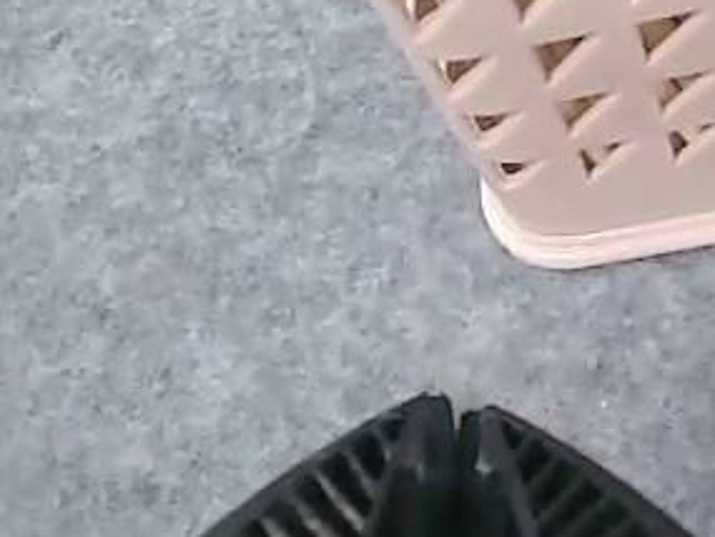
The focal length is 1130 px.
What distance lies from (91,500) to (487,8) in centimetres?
13.8

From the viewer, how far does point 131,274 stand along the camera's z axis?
26.5 centimetres

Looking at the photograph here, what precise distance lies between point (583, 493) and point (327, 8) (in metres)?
0.189

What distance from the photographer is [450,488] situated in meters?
0.128

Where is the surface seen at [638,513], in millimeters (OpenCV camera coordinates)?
(27, 24, 108)

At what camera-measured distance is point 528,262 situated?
0.743ft

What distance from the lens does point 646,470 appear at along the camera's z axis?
0.653ft

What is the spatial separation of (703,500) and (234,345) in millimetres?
104

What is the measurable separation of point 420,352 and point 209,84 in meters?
0.095

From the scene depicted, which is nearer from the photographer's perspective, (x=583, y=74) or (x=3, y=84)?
(x=583, y=74)

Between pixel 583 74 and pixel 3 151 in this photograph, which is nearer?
pixel 583 74

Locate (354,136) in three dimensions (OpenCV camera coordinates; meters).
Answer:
(-0.001, -0.030, 0.259)

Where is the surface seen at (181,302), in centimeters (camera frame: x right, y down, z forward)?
(-3.8, 0.7, 25.6)

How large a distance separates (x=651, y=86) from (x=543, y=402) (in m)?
0.068

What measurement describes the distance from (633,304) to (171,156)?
12.0 cm

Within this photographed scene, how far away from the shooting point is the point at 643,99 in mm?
177

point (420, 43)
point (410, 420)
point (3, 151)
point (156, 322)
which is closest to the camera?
point (410, 420)

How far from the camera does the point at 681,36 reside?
0.530 ft

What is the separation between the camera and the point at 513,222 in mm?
227

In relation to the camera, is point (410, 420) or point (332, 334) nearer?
point (410, 420)

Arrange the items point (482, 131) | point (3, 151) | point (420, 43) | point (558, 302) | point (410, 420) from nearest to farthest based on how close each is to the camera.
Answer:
point (410, 420), point (420, 43), point (482, 131), point (558, 302), point (3, 151)

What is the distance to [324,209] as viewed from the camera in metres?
0.253

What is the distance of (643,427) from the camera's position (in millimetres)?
202
